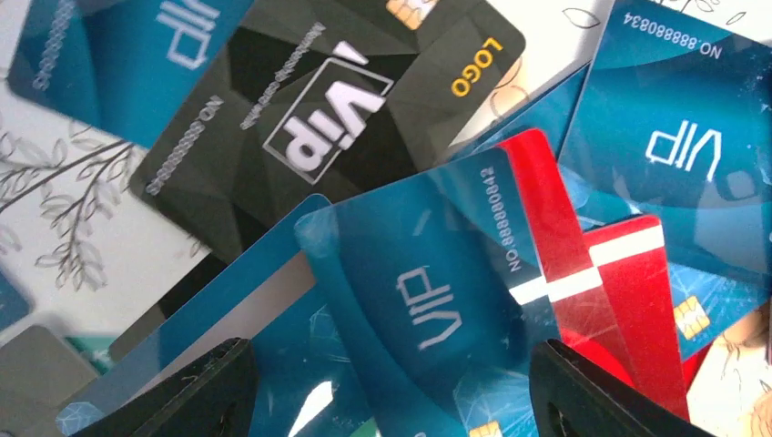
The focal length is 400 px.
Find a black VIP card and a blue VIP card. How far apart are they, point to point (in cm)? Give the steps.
Black VIP card: at (344, 86), depth ≈ 9.2 cm
Blue VIP card: at (419, 249), depth ≈ 9.7 cm
Offset in the image plane ≈ 4.2 cm
Depth offset = 9.7 - 9.2 = 0.5 cm
Total distance = √(offset in the image plane² + depth offset²) = √(4.2² + 0.5²) = 4.2 cm
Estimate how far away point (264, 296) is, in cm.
9.7
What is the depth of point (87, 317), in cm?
9.5
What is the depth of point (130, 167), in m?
0.091
